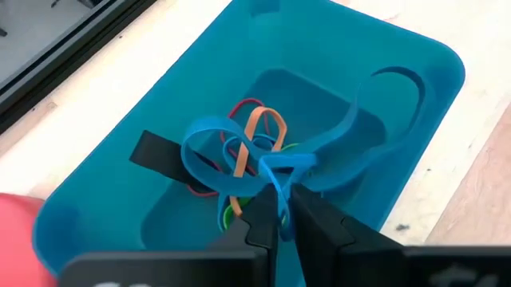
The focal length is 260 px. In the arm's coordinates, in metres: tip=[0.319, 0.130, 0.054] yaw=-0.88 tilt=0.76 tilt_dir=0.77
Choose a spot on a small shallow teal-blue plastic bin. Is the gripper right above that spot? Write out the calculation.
Small shallow teal-blue plastic bin: at (286, 52)
Spot straight below the gripper: (281, 213)
Gap right in the image ~ 0.008 m
Gap up in the image ~ 0.113 m
Image right, in the arm's axes = (cos(yaw), sin(yaw)) = (cos(-0.88), sin(-0.88)) = (0.637, -0.771)
Image up, in the arm's axes = (-sin(yaw), cos(yaw)) = (0.771, 0.637)
Move = gap right * image right + gap up * image up = 0.008 * (0.637, -0.771) + 0.113 * (0.771, 0.637) = (0.092, 0.066) m
Goal = tip + move = (0.319, 0.130) + (0.092, 0.066) = (0.411, 0.196) m
Distance to move = sqrt(0.092**2 + 0.066**2) = 0.113 m
Lined up (within 0.02 m)? 0.113 >= 0.02, so no
